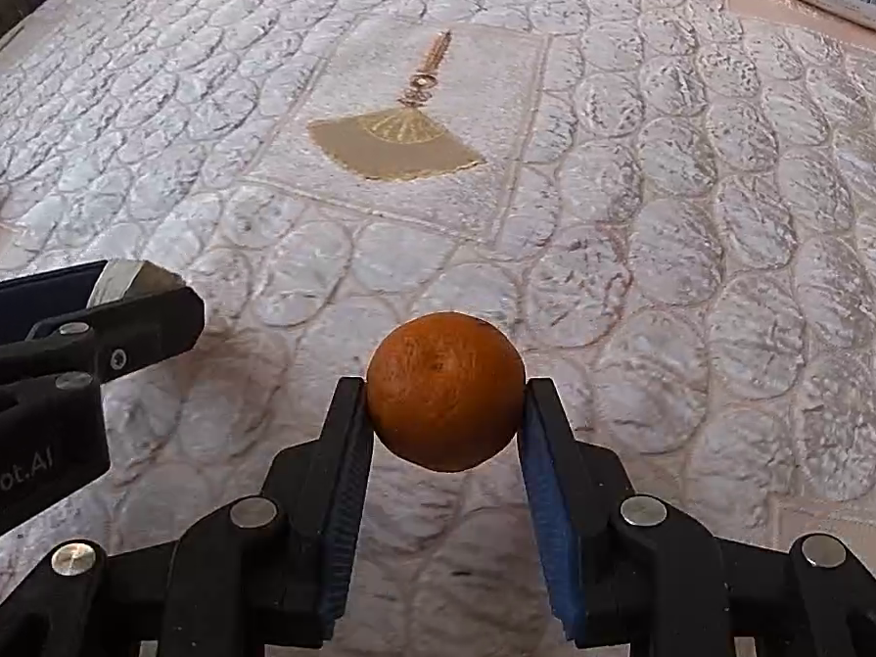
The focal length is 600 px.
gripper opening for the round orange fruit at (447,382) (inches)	1
